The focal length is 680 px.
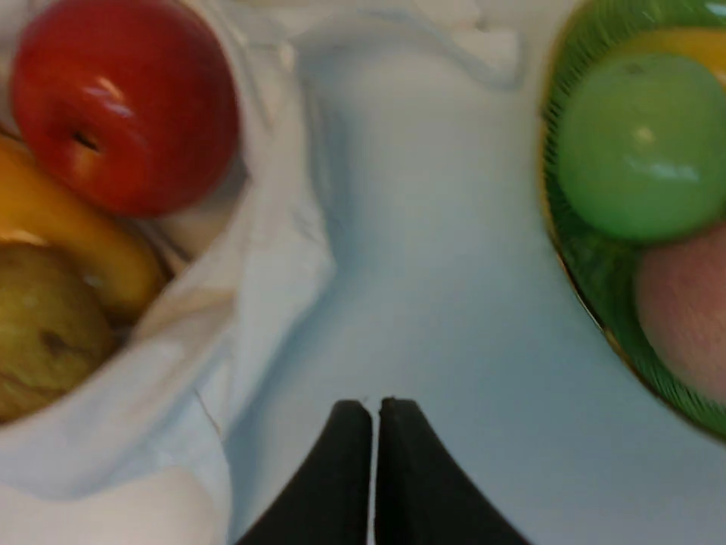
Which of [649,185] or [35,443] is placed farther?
[649,185]

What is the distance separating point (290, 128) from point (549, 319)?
0.168 m

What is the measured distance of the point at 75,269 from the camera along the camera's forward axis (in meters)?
0.238

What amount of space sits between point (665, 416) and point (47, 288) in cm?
28.7

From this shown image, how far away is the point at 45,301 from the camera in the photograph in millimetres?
222

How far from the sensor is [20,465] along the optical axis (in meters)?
0.229

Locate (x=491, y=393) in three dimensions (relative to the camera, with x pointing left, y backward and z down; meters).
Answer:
(-0.062, -0.329, 0.058)

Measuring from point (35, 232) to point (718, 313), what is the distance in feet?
0.883

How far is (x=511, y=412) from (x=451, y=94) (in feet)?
0.548

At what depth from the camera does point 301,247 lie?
23.9 centimetres

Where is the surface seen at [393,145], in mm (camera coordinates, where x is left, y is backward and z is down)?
(-16, -351, -65)

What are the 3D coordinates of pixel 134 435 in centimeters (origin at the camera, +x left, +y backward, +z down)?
(7.9, -23.6, 5.6)

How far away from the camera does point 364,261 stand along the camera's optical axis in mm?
334

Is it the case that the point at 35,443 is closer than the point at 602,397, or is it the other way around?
the point at 35,443

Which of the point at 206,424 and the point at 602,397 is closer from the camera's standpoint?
the point at 206,424

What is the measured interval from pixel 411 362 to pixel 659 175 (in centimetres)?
13.7

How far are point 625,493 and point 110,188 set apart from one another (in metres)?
0.268

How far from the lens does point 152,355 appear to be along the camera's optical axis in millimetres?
235

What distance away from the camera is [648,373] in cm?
32.7

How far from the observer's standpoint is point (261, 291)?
0.241 metres

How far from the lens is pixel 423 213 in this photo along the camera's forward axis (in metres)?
0.345
